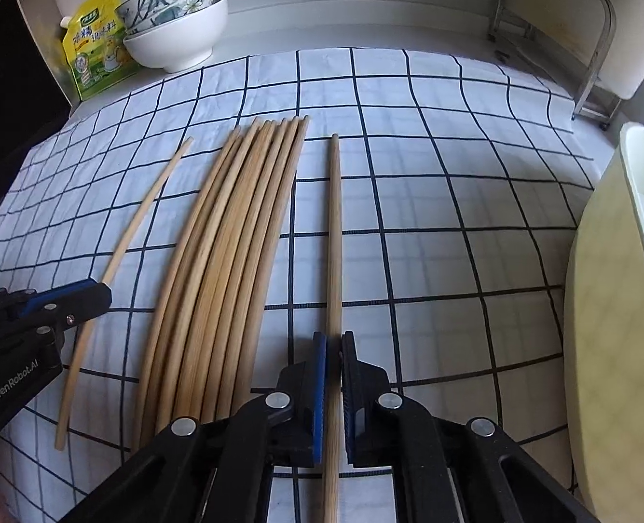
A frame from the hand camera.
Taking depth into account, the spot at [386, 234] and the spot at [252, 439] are 12 cm apart.
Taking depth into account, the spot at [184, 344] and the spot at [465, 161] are 20 cm apart.
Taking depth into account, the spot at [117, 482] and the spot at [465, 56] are 44 cm apart.
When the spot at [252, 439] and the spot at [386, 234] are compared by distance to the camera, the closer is the spot at [252, 439].
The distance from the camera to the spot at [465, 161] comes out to 17 cm.
